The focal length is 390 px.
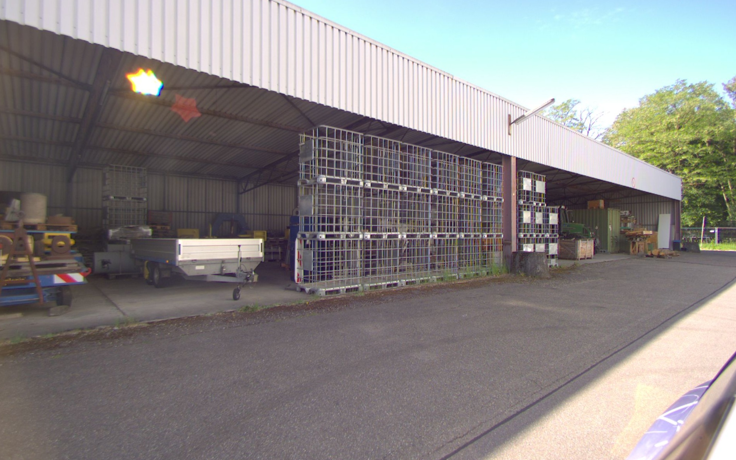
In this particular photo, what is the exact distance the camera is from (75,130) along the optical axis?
13138 millimetres

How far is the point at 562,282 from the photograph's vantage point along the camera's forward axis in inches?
427

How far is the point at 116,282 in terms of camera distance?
951 centimetres

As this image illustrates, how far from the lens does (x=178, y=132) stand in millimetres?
13955

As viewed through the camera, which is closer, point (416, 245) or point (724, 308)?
point (724, 308)

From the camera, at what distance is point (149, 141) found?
14.8m

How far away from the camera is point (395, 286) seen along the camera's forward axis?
9236 mm

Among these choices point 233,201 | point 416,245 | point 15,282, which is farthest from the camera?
point 233,201

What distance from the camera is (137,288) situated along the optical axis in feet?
28.4

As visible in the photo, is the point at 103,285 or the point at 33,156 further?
the point at 33,156

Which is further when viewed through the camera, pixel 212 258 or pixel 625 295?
pixel 625 295

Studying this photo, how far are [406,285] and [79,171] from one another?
1587cm

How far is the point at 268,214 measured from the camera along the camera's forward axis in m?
22.7

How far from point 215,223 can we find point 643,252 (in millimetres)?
25825

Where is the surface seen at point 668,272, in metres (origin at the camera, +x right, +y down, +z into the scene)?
(10.40, 1.43, 13.57)

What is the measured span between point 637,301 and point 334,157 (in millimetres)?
6864

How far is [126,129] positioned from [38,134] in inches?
132

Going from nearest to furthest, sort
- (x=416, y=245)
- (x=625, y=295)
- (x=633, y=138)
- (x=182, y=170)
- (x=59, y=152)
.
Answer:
(x=625, y=295) → (x=416, y=245) → (x=59, y=152) → (x=182, y=170) → (x=633, y=138)

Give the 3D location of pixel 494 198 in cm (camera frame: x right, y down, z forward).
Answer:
(407, -99, 1252)

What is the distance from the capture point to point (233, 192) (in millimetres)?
21308

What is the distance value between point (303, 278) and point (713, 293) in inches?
388

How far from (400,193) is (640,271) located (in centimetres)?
1009

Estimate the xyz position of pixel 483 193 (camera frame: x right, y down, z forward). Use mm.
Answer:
(3964, -1205, 13350)
